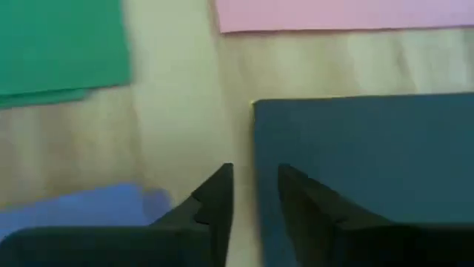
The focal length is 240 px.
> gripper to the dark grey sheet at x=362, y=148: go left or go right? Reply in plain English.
Looks like right.
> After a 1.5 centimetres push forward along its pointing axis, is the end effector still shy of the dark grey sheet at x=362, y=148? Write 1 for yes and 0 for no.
1
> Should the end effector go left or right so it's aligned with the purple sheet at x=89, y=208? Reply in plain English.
Confirmed: left.
